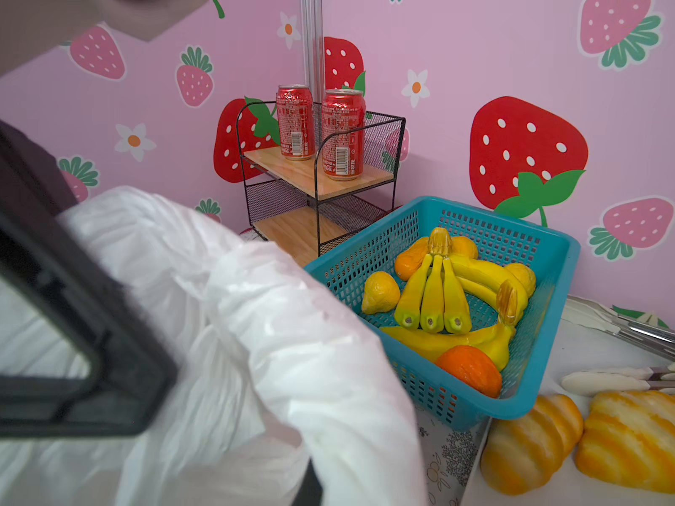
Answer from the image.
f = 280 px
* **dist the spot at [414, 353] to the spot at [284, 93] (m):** 0.435
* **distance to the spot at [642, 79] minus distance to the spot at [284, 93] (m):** -0.154
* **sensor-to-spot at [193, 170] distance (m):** 0.602
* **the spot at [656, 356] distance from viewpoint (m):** 0.364
